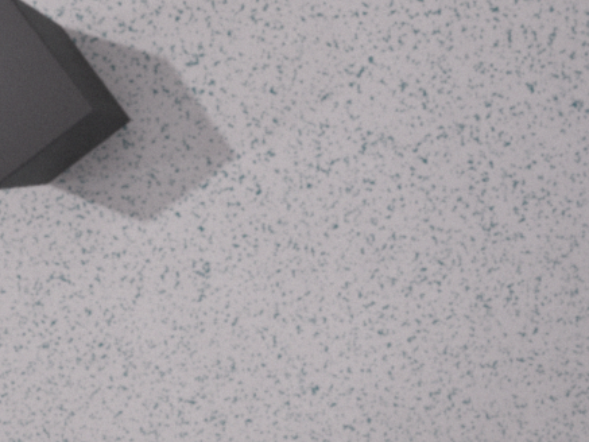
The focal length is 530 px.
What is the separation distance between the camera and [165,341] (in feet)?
0.864

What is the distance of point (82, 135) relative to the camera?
218mm

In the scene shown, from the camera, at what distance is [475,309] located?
26.8cm

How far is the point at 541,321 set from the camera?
0.270 m

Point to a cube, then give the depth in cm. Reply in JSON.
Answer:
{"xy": [16, 96], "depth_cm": 19.8}

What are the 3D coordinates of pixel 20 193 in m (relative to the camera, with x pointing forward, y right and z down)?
(0.253, -0.132, -0.013)

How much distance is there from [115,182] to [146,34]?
0.070 metres

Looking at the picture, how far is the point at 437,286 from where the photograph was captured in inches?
10.47

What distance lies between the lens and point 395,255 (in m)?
0.263

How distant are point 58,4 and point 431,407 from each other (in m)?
0.267

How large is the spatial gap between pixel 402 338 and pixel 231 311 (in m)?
0.088

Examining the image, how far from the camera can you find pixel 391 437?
274 mm

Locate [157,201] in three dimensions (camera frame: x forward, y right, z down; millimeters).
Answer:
(256, -67, -9)

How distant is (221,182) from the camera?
0.840 feet

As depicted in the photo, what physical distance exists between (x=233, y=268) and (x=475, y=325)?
0.125m
